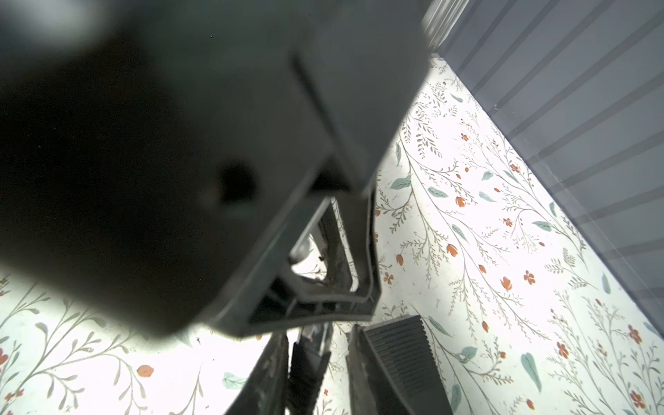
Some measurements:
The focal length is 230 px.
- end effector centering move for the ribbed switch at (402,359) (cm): right: 7.1 / down: 11.1
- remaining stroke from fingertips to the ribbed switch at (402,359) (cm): 5.7
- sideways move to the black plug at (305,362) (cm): left: 0.4
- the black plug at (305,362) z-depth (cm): 8.1
